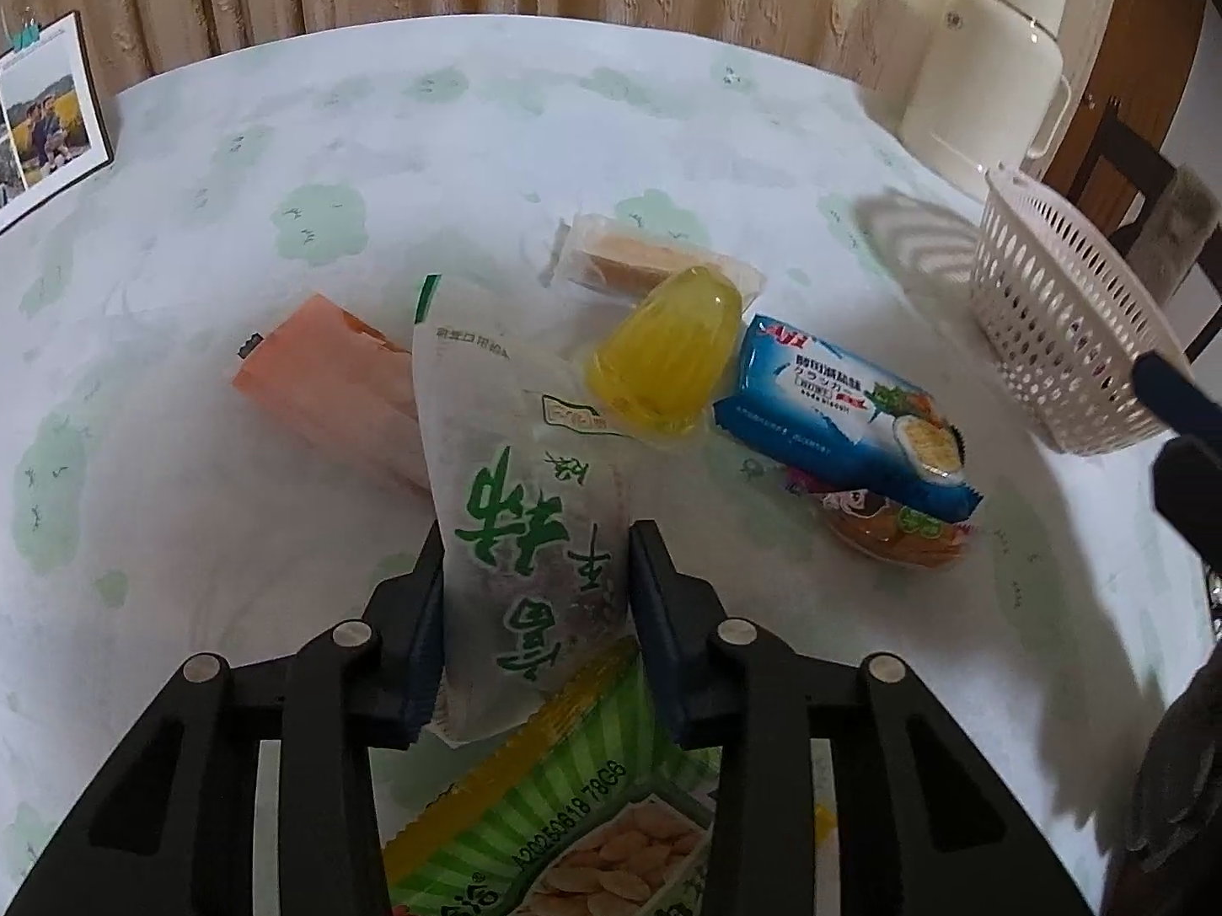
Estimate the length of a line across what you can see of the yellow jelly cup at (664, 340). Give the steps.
Physical size ≈ 3.3 cm
Opposite edges: (634, 310), (717, 393)
Apparent size = √((717 − 634)² + (393 − 310)²) = 117 px
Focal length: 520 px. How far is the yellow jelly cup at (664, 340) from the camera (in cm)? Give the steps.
Depth = focal length × physical size ÷ apparent size = 520 × 3.3 ÷ 117 = 14.7 cm
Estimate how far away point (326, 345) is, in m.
0.156
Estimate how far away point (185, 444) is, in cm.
14.1
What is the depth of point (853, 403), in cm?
14.0
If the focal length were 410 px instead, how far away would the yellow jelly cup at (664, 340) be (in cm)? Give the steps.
Depth = focal length × physical size ÷ apparent size = 410 × 3.3 ÷ 117 = 11.6 cm
